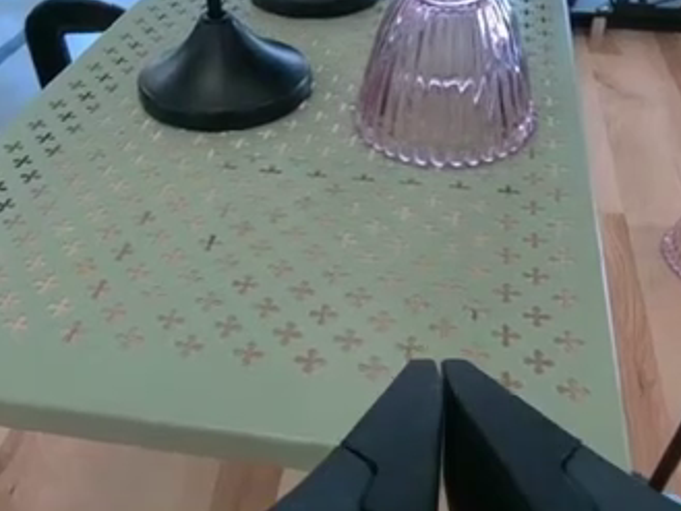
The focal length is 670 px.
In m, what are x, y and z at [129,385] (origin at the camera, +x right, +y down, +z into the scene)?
(-0.053, 0.033, 0.173)

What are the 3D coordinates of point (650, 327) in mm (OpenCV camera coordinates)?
(178, 41, 371)

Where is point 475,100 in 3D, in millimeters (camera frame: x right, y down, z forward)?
(47, -54, 234)

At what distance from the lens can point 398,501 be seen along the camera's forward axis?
2.42 inches

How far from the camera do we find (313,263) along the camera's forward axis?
0.671ft

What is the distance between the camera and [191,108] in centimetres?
25.3

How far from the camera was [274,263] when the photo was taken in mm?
205

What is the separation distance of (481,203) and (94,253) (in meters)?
0.124

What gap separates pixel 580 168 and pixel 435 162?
0.171 ft

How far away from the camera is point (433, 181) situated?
9.25 inches

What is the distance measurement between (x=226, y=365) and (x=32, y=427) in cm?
5.1

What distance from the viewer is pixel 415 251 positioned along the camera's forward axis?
0.207 meters

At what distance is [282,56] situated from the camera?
0.271 meters

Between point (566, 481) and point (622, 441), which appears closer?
point (566, 481)

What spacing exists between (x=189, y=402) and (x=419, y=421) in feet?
0.331

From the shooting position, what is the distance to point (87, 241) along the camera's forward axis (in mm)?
214

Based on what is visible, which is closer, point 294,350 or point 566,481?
point 566,481

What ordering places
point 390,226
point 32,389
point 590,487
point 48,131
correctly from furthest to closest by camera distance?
point 48,131, point 390,226, point 32,389, point 590,487

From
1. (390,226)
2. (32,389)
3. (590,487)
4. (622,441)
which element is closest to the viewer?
(590,487)

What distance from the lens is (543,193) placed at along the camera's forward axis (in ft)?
0.748

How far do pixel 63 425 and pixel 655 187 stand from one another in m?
0.441

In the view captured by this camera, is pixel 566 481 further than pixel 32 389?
No

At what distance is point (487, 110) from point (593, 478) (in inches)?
7.46
